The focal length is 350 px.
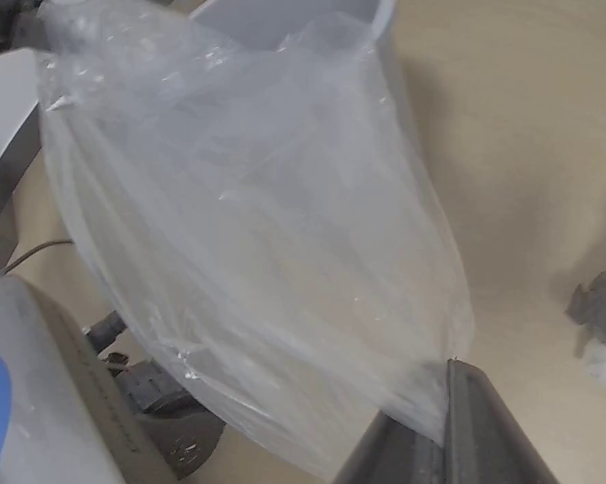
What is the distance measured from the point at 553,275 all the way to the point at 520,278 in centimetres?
3.4

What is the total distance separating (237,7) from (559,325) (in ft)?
1.412

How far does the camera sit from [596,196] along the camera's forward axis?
11.17 inches

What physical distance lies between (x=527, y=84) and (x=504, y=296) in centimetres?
28.8

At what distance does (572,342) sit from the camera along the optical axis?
26.0cm

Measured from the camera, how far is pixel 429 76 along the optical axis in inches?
17.68

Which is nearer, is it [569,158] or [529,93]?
[569,158]

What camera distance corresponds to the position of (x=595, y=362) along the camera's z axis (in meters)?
0.219

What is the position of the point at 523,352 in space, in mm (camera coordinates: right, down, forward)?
(195, 111, 282)

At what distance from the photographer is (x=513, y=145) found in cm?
35.2

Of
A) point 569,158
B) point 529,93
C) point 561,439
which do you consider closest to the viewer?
point 561,439

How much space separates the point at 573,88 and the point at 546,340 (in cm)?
32.4

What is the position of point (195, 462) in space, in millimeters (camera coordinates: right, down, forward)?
(-132, 239, 379)

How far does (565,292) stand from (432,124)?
266 millimetres

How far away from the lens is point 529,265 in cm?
30.3

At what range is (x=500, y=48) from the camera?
1.337ft

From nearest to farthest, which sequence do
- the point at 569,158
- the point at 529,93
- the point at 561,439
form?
the point at 561,439 < the point at 569,158 < the point at 529,93

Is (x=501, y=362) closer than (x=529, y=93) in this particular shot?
Yes

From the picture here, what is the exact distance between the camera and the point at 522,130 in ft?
1.154

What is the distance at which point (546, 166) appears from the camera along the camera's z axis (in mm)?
324

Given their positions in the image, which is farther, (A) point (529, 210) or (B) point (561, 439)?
(A) point (529, 210)

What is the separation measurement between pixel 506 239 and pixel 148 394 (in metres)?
0.369

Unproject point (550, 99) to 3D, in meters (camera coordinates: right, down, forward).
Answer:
(0.302, -0.178, 0.344)
